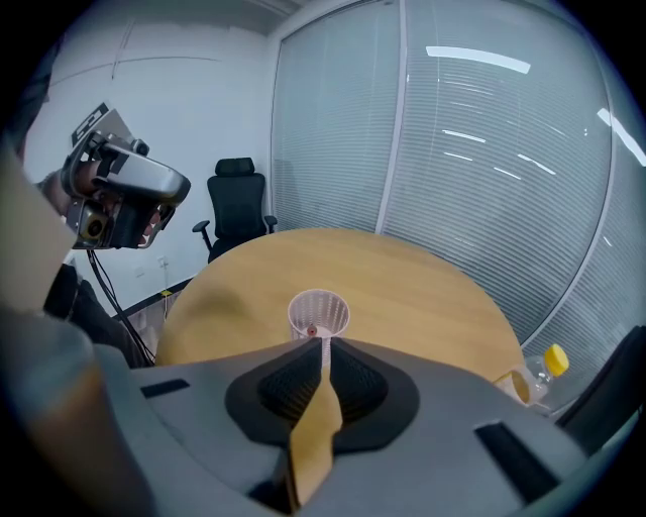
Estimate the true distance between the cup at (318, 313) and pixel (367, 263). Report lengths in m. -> 0.318
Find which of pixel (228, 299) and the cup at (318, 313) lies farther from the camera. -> pixel (228, 299)
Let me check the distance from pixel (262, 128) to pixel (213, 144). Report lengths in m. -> 0.452
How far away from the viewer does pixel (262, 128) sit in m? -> 1.037
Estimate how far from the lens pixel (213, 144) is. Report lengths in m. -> 0.910
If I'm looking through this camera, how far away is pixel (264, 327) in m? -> 0.271
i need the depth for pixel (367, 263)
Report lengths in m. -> 0.514
